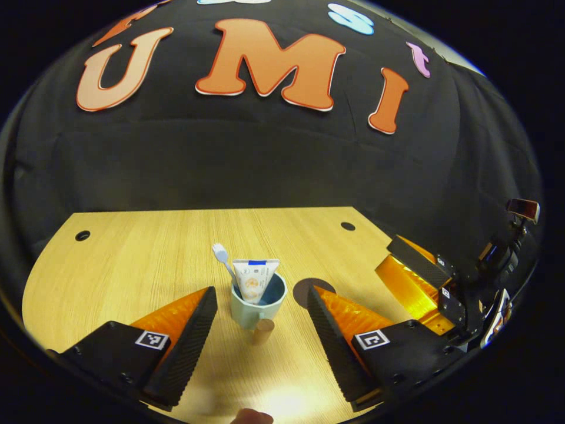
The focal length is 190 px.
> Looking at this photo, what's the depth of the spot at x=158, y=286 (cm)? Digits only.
28.2
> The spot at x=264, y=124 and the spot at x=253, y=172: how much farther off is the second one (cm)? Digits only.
8.4
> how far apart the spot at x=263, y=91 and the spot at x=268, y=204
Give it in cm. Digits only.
39.9
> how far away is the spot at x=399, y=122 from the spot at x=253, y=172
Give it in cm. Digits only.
63.4
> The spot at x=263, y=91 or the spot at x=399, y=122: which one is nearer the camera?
spot at x=263, y=91
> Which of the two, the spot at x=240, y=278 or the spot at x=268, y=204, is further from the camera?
spot at x=268, y=204
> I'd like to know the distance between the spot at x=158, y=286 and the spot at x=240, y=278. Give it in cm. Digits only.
23.5
